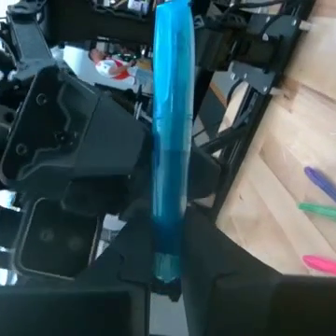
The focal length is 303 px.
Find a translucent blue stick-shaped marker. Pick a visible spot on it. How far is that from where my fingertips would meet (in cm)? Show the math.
Where the fingertips would meet: at (161, 221), depth ≈ 10.9 cm
Translucent blue stick-shaped marker: at (169, 140), depth ≈ 8.7 cm
Forward = object depth - fingertip depth = 8.7 - 10.9 = -2.2 cm
Right of the fingertips ≈ 0.0 cm
Down from the fingertips ≈ -2.7 cm
Straight-line distance = sqrt(forward^2 + right^2 + down^2) = sqrt((-2.2)^2 + 0.0^2 + (-2.7)^2) = 3.5 cm
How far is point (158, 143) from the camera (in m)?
0.089
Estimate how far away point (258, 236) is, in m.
0.494
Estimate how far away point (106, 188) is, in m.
0.151
